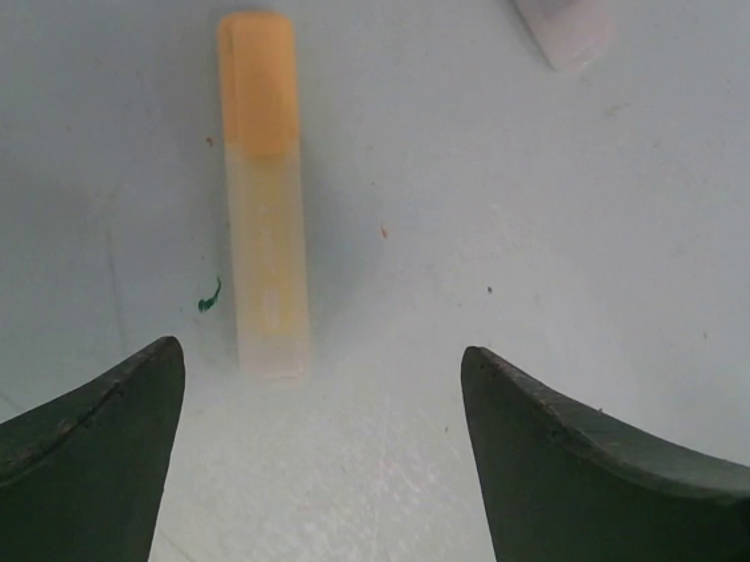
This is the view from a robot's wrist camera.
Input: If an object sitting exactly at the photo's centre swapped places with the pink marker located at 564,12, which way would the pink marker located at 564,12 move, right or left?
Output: left
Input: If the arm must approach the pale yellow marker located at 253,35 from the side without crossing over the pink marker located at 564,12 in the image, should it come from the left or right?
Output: left
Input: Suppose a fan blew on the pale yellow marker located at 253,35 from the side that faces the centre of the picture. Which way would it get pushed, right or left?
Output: left
